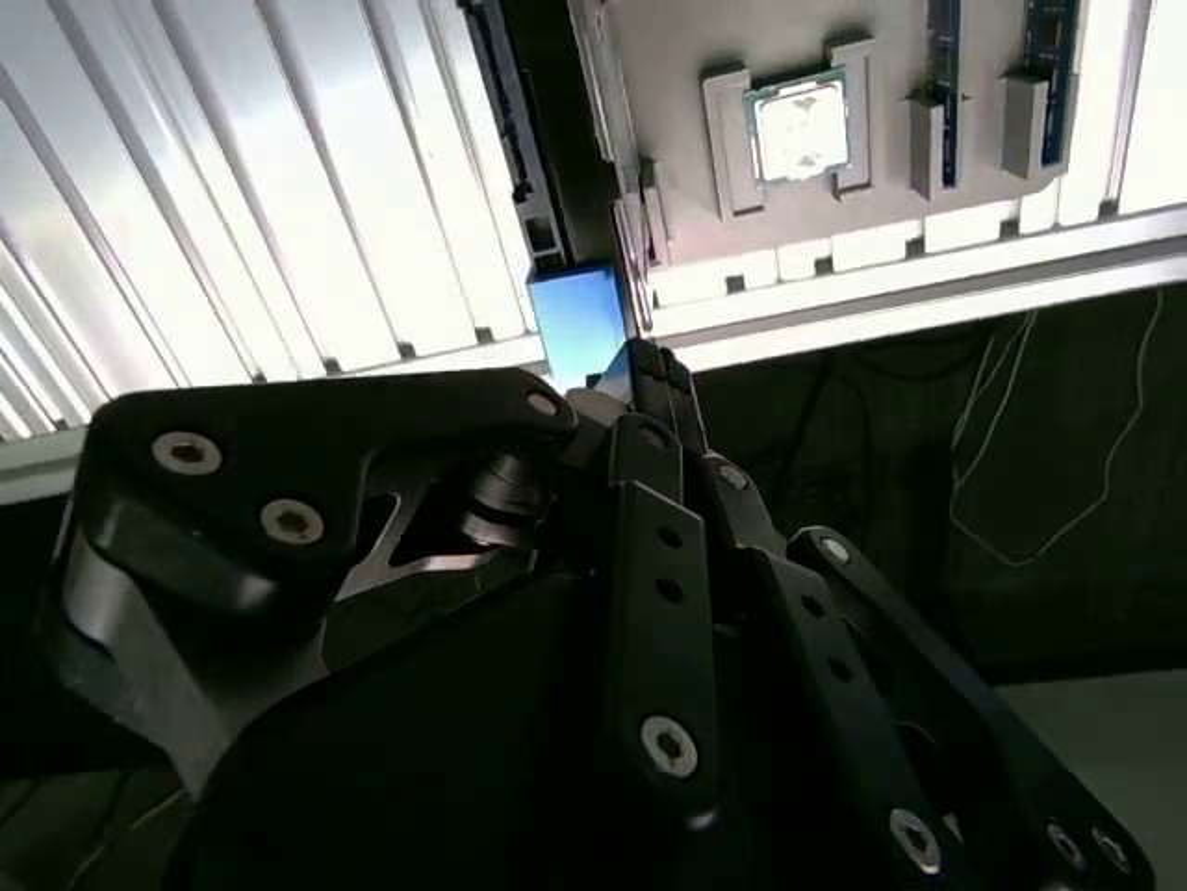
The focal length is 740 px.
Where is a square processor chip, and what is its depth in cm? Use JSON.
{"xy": [802, 130], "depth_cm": 27.9}
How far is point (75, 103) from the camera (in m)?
0.298
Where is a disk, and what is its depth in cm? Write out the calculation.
Pixel: (577, 325)
Opposite edges: (541, 336), (622, 318)
Span in pixels = √((622 - 541)² + (336 - 318)²) = 83 px
Real span ≈ 2.0 cm
Distance = focal length · real span / span in pixels = 740 · 2.0 / 83 = 17.8 cm
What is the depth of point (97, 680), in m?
0.081
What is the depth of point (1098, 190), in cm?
30.5
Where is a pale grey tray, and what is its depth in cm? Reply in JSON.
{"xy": [677, 77], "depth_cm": 28.0}
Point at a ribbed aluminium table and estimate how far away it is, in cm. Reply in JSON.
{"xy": [280, 186], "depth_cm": 31.5}
